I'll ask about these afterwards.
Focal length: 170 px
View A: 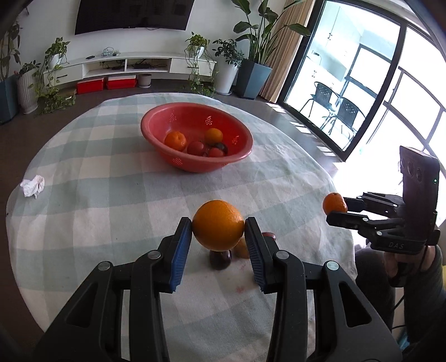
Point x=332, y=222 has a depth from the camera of 16.4 cm.
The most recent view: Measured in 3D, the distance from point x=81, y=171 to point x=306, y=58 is 311.7 cm.
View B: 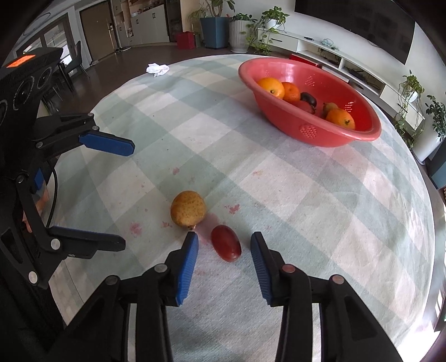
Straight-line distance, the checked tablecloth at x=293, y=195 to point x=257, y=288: 8.7 cm.
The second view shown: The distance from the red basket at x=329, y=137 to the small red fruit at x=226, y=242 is 14.0 cm.
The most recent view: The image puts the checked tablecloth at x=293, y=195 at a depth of 14.8 cm.
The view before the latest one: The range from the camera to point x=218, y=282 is 17.2 cm.
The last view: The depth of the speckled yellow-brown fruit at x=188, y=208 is 11.9 cm.
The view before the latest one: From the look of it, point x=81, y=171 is 21.4 cm from the camera.
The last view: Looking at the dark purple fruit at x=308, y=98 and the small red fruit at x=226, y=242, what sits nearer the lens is the small red fruit.
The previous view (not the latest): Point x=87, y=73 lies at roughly 124.8 cm from the camera.
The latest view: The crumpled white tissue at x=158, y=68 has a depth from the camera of 26.8 cm.
